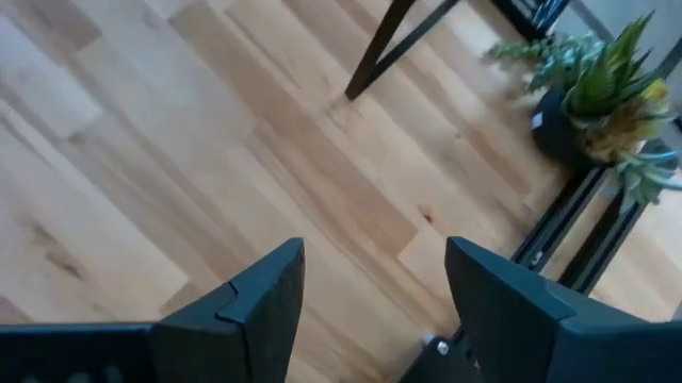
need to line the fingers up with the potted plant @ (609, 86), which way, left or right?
right
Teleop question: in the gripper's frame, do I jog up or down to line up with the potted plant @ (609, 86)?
up
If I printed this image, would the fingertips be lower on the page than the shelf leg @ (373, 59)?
yes
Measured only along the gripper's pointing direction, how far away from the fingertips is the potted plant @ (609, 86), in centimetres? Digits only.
21.5
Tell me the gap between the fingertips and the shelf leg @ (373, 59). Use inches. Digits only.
9.2
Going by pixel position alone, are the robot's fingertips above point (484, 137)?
no
